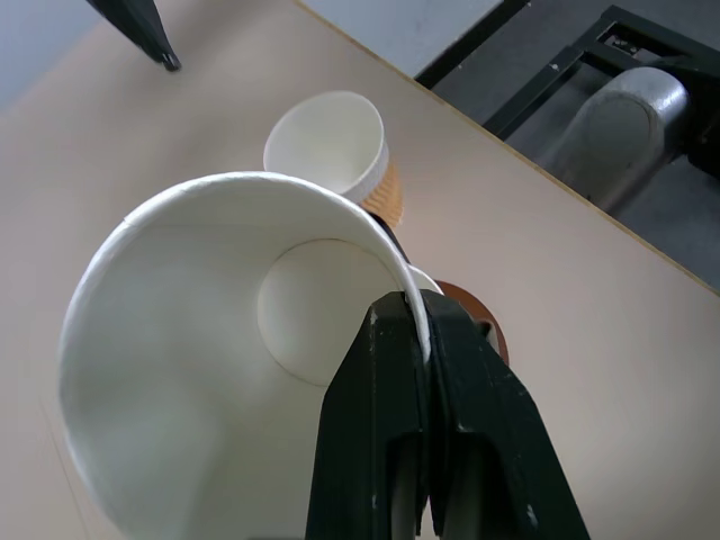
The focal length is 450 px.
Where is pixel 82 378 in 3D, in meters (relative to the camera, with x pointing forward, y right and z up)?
(0.081, -0.051, -0.020)

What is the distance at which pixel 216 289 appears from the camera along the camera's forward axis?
126 millimetres

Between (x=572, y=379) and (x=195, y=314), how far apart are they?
0.717 ft

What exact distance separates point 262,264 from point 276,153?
14.0 centimetres

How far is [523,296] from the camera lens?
10.84 inches

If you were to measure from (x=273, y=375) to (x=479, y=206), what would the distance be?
20.5 cm

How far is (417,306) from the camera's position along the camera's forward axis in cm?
7.4

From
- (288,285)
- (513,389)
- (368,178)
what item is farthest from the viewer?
(368,178)

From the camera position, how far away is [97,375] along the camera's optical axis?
84 millimetres

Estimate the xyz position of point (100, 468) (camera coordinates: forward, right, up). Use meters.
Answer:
(0.082, -0.048, -0.037)

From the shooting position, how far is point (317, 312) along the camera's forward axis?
14.5cm

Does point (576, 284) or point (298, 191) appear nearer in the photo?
point (298, 191)

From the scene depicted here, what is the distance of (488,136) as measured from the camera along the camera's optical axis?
0.32 meters

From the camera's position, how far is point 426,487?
0.07m

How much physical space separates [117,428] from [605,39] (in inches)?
47.62

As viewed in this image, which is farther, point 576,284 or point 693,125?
point 693,125

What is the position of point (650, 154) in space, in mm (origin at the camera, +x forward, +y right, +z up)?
(405, 268, 108)

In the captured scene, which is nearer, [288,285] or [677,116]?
[288,285]

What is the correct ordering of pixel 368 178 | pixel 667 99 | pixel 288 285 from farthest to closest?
1. pixel 667 99
2. pixel 368 178
3. pixel 288 285

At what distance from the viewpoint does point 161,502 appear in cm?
8.6

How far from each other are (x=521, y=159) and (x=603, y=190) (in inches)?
7.61

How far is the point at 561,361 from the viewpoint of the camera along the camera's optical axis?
258mm

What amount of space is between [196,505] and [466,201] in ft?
0.85
